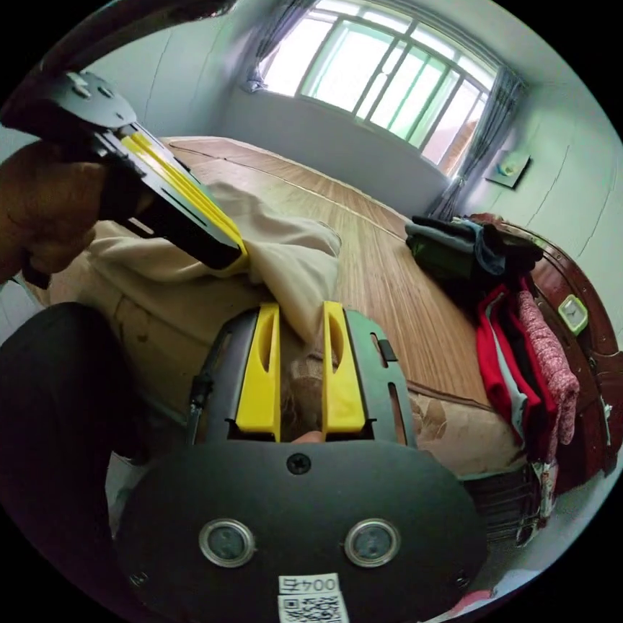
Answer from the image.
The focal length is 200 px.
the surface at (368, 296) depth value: 40.9 centimetres
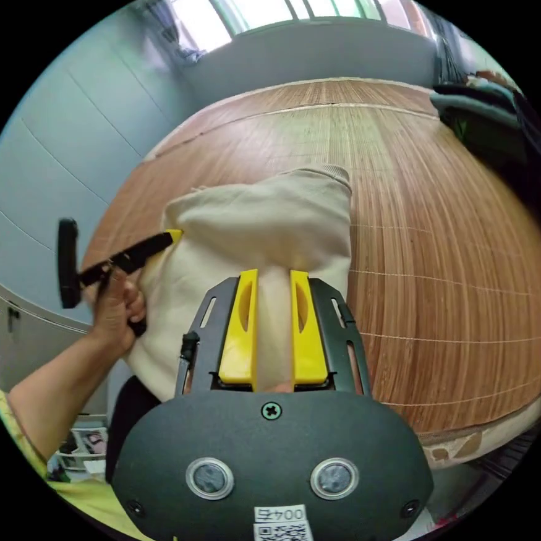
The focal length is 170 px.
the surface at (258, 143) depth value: 37.5 centimetres
